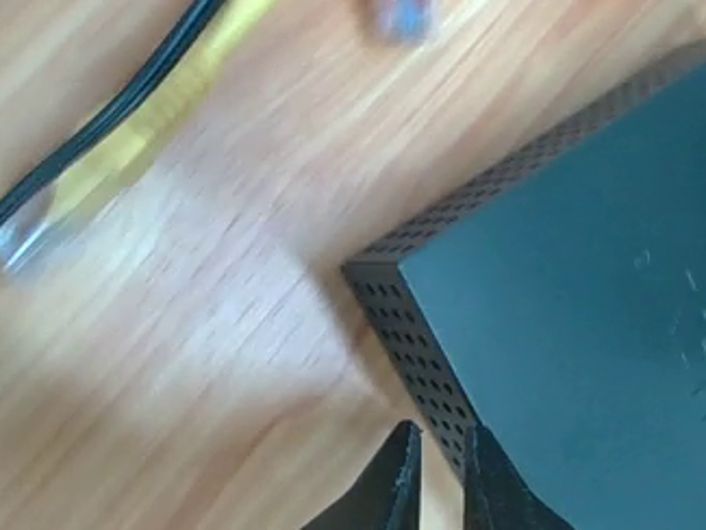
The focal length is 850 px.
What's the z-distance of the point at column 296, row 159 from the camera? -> 15.7 cm from the camera.
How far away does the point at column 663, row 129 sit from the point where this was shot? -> Approximately 15.8 cm.
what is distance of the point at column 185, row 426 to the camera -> 15.0 cm or so.
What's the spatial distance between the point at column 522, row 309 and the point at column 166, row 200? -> Best guess: 6.4 cm.
